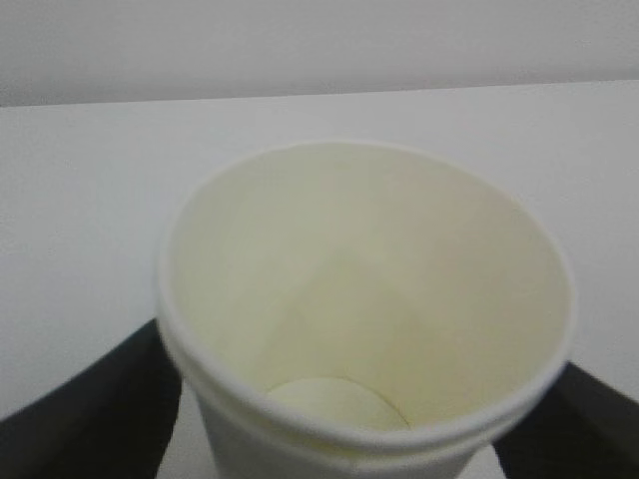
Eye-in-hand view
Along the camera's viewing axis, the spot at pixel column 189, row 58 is 13 in out.
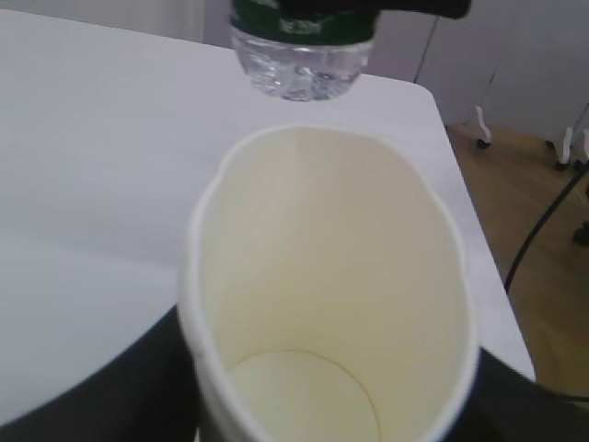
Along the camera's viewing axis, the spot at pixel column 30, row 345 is 8 in out.
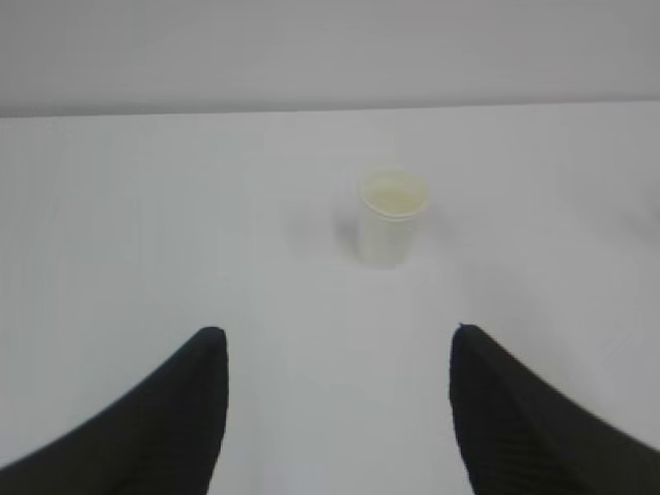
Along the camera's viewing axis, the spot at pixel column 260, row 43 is 27 in out.
